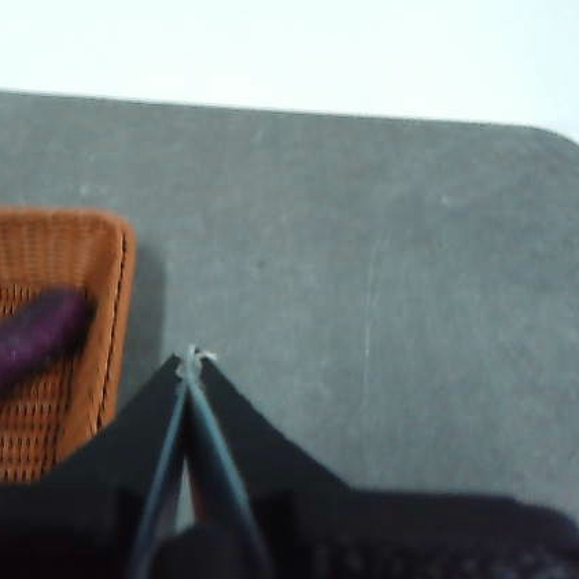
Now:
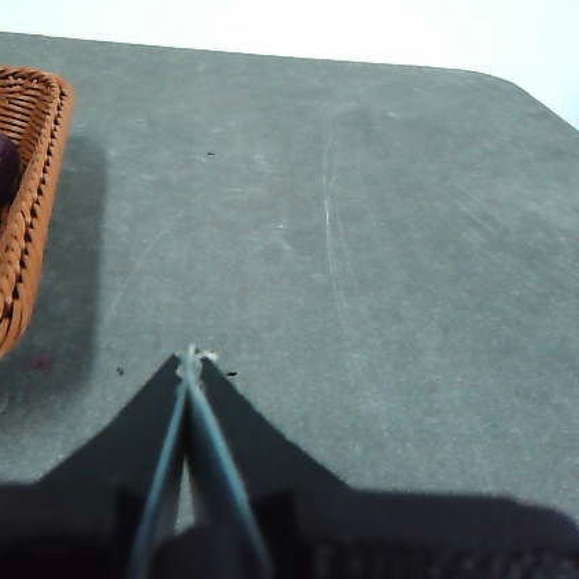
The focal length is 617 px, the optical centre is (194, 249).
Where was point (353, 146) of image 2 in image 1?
[400, 249]
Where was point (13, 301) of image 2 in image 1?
hidden
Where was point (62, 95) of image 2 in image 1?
[124, 244]
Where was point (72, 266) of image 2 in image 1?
hidden
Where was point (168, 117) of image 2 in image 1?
[223, 213]
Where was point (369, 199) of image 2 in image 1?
[409, 326]
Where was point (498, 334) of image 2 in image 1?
hidden
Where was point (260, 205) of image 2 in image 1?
[303, 334]
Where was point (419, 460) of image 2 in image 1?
out of view
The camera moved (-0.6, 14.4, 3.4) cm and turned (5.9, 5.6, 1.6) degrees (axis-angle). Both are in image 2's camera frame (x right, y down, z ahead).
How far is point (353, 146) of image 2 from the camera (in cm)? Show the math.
In image 1: (400, 249)
Lens distortion: small
With the camera's turn undone = (400, 249) rotated by (-5.9, -5.6, -1.6) degrees = (336, 307)
Disparity in y = 307 - 146 = 161 px
Pixels from centre = 307 - 249 = 58 px
Depth = (focal length * move down - pixels from centre * move ahead) / disparity = (617 * 14.4 - 58 * 3.4) / 161 = (8884.8 - 197.2) / 161 = 8687.6 / 161 = 54.0 cm
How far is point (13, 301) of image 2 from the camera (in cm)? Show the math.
In image 1: hidden, so can't triangulate
Estimated depth: about 23.0 cm
